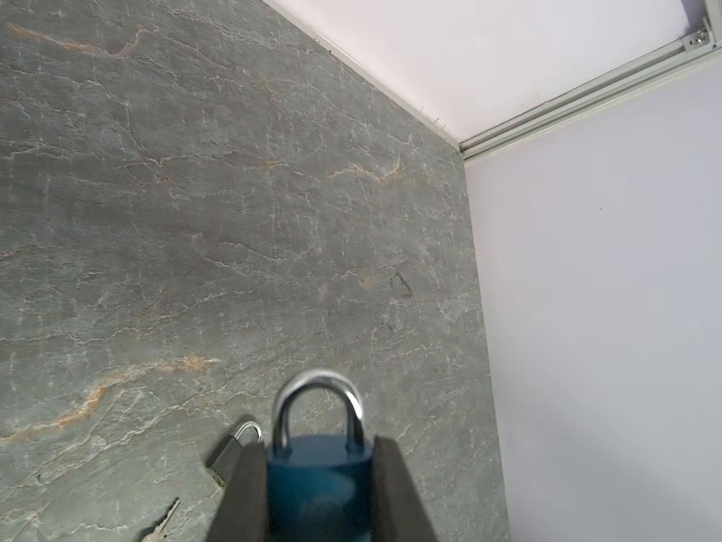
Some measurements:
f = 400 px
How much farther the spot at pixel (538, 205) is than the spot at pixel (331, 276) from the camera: 279 mm.
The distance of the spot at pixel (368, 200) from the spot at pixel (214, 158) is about 233 mm.
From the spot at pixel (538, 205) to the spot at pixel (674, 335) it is 256 mm.
